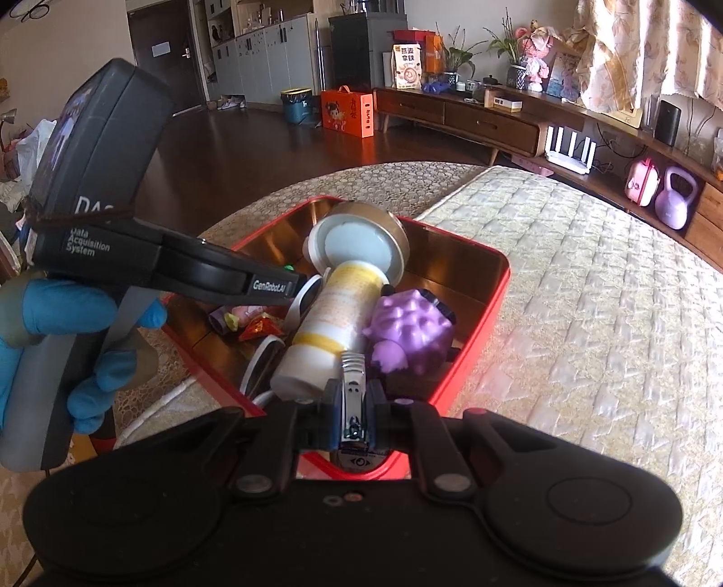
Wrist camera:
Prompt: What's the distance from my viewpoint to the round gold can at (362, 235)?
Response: The camera is 23.6 centimeters from the round gold can at (362, 235).

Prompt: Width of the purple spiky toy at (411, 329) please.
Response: The purple spiky toy at (411, 329): about 5.2 centimeters.

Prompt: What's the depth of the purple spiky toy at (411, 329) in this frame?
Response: Approximately 17.7 centimeters.

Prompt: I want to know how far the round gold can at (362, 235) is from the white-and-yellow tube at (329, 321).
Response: About 7.4 centimeters, straight-line.

